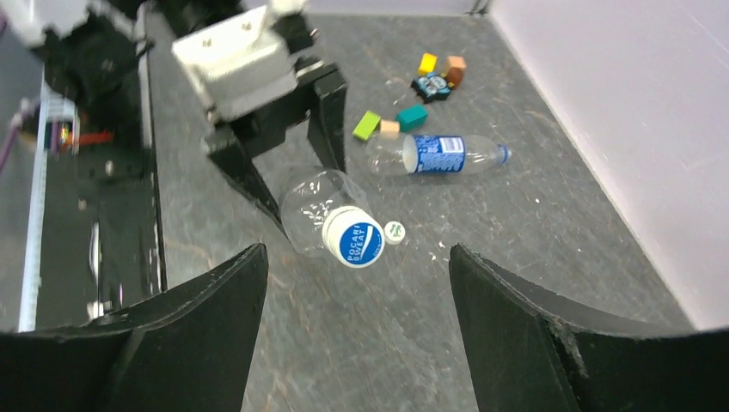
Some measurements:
If someone denied that the bottle located at column 330, row 225 is nearer the camera than the small white cap located at column 393, row 227, would they be wrong or right? Format: JSON Answer: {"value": "wrong"}
Which answer, right or left, is the true side of the gripper where the small white cap located at column 393, row 227 sits in the camera view? Format: JSON Answer: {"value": "right"}
